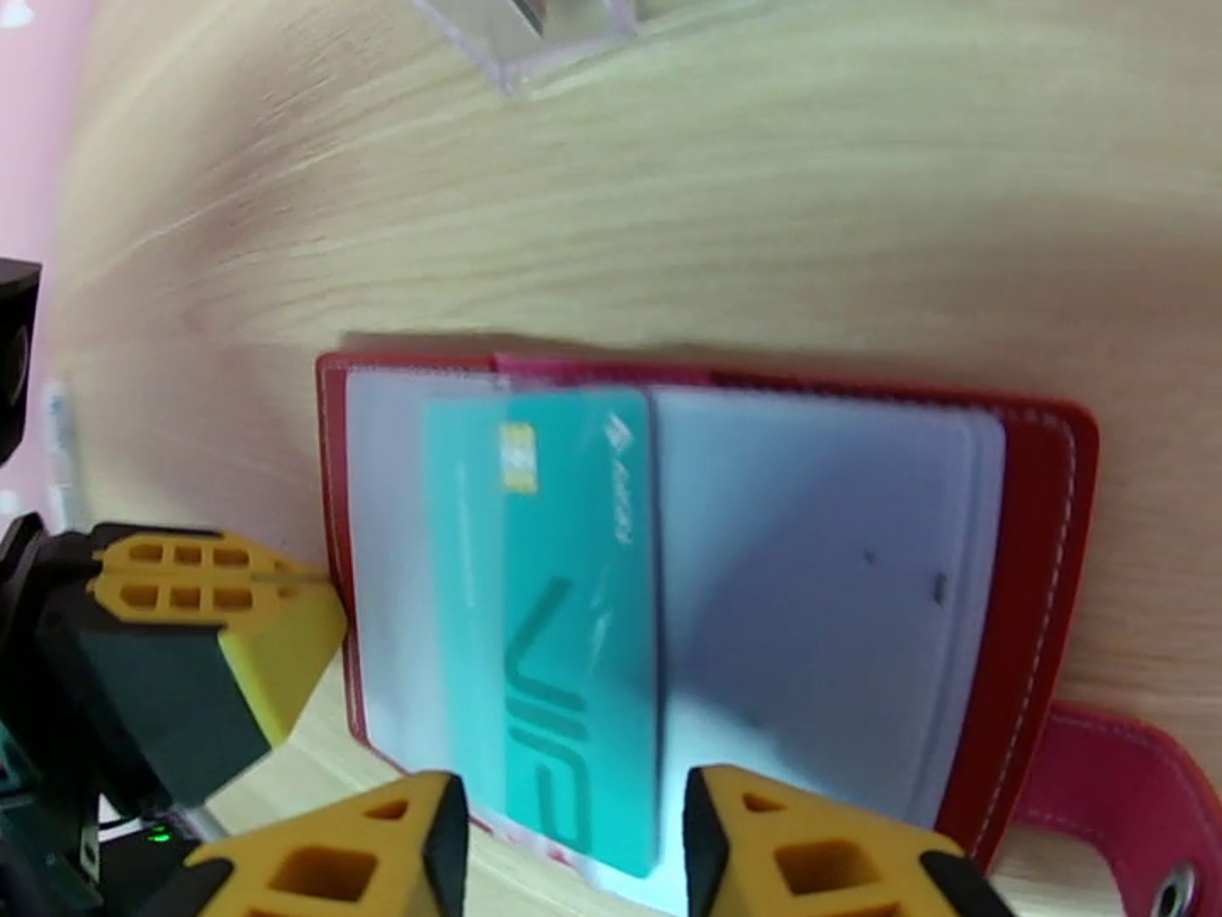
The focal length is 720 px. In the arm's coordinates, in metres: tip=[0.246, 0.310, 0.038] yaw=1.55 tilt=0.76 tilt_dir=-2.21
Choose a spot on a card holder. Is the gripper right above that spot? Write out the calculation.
Card holder: at (1041, 591)
Spot straight below the gripper: (665, 740)
Offset right in the image ~ 0.055 m
Offset up in the image ~ 0.031 m
Image right, in the arm's axes = (cos(yaw), sin(yaw)) = (cos(1.55), sin(1.55)) = (0.021, 1.000)
Image up, in the arm's axes = (-sin(yaw), cos(yaw)) = (-1.000, 0.021)
Move = offset right * image right + offset up * image up = 0.055 * (0.021, 1.000) + 0.031 * (-1.000, 0.021) = (-0.030, 0.056) m
Target = tip + move = (0.246, 0.310) + (-0.030, 0.056) = (0.216, 0.366) m
Distance to move = sqrt((-0.030)**2 + 0.056**2) = 0.064 m
Lined up (within 0.02 m)? 0.064 >= 0.02, so no
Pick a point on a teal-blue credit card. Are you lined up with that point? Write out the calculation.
Teal-blue credit card: at (545, 627)
Spot straight below the gripper: (665, 740)
Offset right in the image ~ -0.024 m
Offset up in the image ~ 0.015 m
Image right, in the arm's axes = (cos(yaw), sin(yaw)) = (cos(1.55), sin(1.55)) = (0.021, 1.000)
Image up, in the arm's axes = (-sin(yaw), cos(yaw)) = (-1.000, 0.021)
Move = offset right * image right + offset up * image up = -0.024 * (0.021, 1.000) + 0.015 * (-1.000, 0.021) = (-0.016, -0.024) m
Target = tip + move = (0.246, 0.310) + (-0.016, -0.024) = (0.230, 0.286) m
Distance to move = sqrt((-0.016)**2 + (-0.024)**2) = 0.029 m
Lined up (within 0.02 m)? 0.029 >= 0.02, so no
